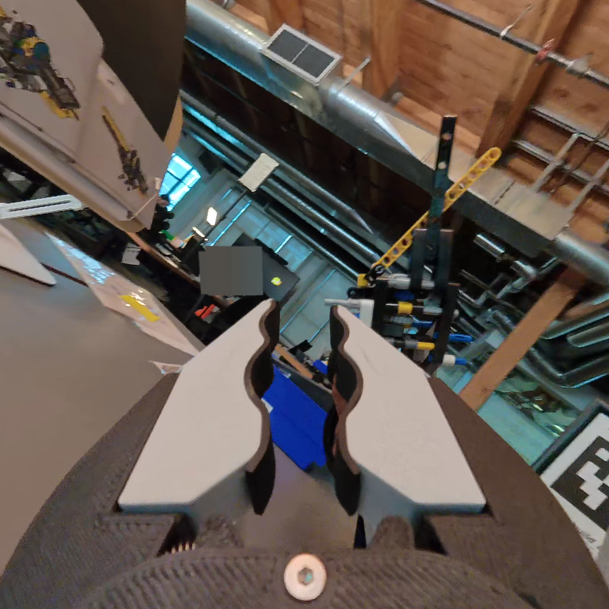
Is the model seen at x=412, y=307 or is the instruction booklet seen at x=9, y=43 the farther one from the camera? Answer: Farther: the instruction booklet
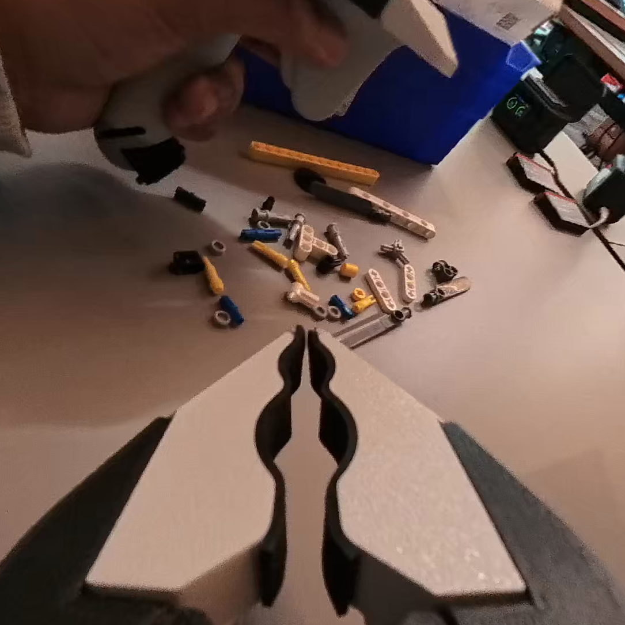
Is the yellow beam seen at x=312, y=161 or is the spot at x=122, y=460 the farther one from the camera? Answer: Farther: the yellow beam seen at x=312, y=161
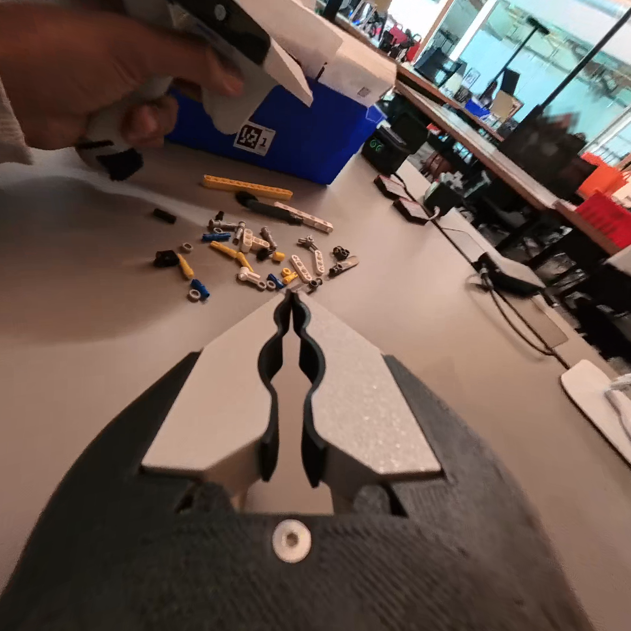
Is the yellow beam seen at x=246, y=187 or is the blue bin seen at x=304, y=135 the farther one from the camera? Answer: Farther: the blue bin
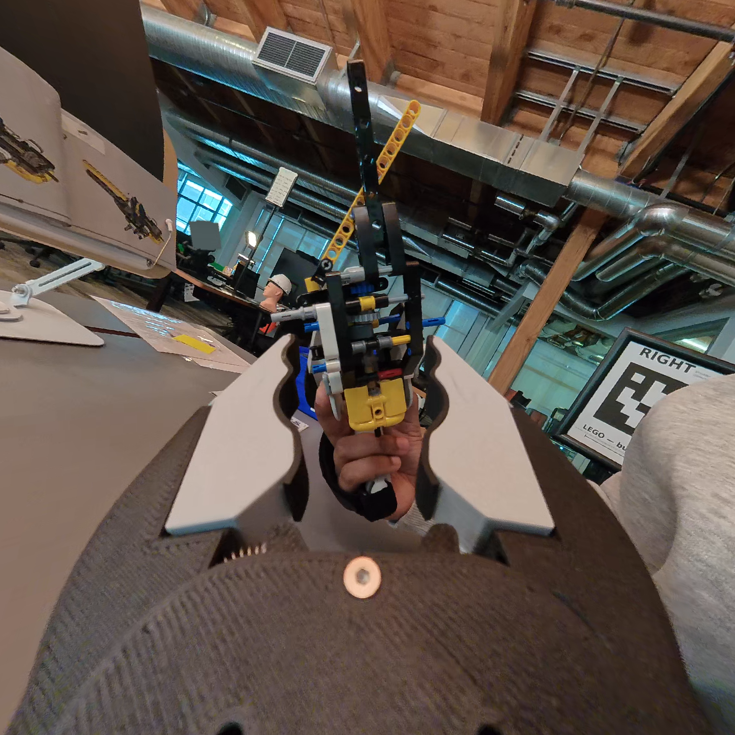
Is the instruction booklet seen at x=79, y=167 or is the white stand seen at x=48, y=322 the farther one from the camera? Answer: Farther: the white stand
